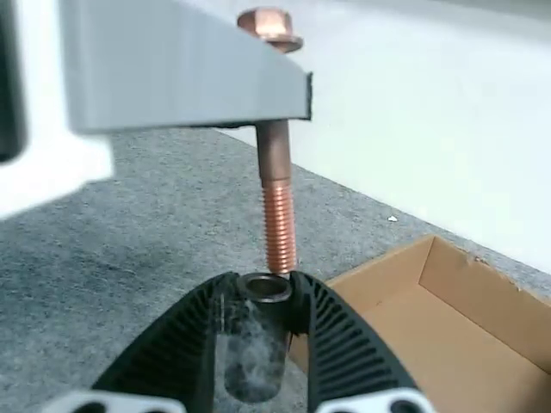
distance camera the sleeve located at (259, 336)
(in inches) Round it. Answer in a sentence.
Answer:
From where the picture was taken, the sleeve located at (259, 336) is about 4 inches away.
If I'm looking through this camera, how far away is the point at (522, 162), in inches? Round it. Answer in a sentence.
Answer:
The range from the camera to the point at (522, 162) is 15 inches.
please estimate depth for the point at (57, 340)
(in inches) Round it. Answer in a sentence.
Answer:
The z-distance from the camera to the point at (57, 340) is 9 inches.
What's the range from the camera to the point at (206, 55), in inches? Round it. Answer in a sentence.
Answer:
The camera sees the point at (206, 55) at a depth of 3 inches.
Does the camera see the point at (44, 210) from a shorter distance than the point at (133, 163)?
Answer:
Yes.
